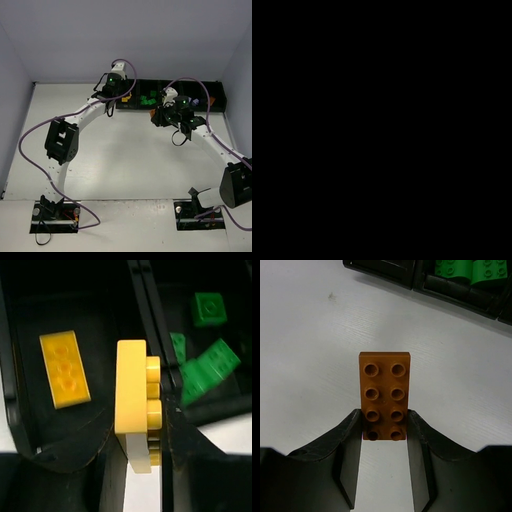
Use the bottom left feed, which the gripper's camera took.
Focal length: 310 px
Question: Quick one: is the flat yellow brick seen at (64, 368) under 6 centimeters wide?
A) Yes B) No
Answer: A) Yes

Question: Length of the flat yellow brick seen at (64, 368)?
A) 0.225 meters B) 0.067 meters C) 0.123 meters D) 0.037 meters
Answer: B) 0.067 meters

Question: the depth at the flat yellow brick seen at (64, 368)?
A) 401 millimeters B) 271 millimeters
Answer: B) 271 millimeters

